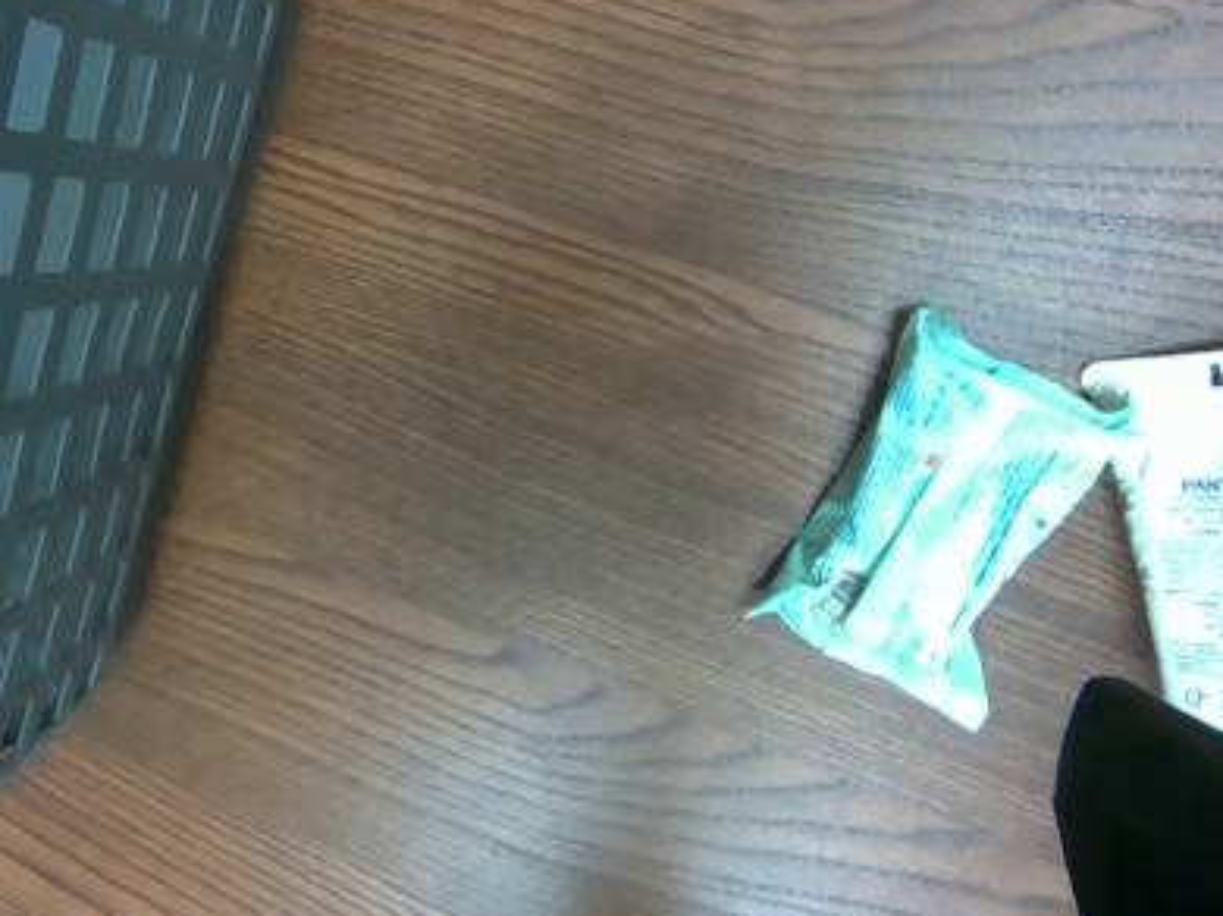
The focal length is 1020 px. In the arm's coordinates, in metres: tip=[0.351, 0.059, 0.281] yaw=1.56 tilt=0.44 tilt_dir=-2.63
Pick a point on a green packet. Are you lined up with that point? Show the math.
Green packet: at (979, 456)
Spot straight below the gripper: (680, 408)
Offset right in the picture: about 0.101 m
Offset up in the picture: about -0.011 m
Picture right, in the arm's axes = (cos(yaw), sin(yaw)) = (cos(1.56), sin(1.56)) = (0.011, 1.000)
Picture up, in the arm's axes = (-sin(yaw), cos(yaw)) = (-1.000, 0.011)
Move = offset right * picture right + offset up * picture up = 0.101 * (0.011, 1.000) + (-0.011) * (-1.000, 0.011) = (0.012, 0.101) m
New position = tip + move = (0.351, 0.059) + (0.012, 0.101) = (0.363, 0.160) m
Length of the move = sqrt(0.012^2 + 0.101^2) = 0.102 m
Lined up (within 0.02 m)? 0.102 >= 0.02, so no
